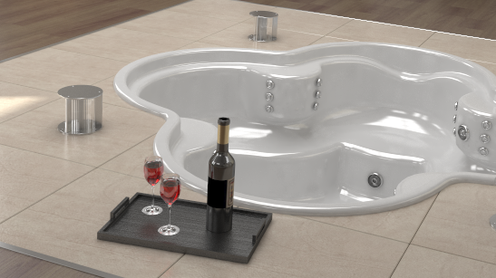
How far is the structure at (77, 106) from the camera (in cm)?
278.4
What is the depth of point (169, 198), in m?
2.07
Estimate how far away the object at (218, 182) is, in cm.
212.3
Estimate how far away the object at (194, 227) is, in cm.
214.7
